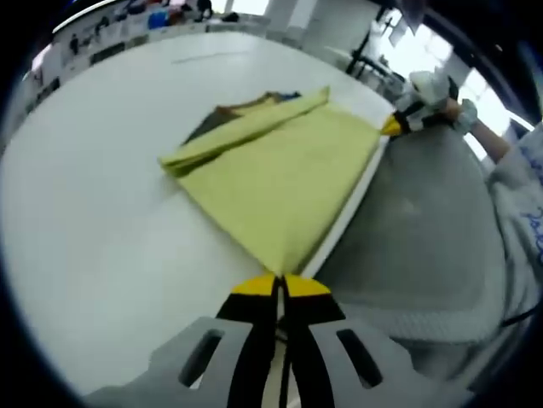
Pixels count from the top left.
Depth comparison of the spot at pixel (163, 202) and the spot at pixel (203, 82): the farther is the spot at pixel (203, 82).
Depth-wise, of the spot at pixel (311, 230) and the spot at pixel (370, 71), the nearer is the spot at pixel (311, 230).
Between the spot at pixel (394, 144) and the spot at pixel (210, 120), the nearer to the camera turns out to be the spot at pixel (210, 120).
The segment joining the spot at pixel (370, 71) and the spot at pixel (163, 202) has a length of 217.2 centimeters.
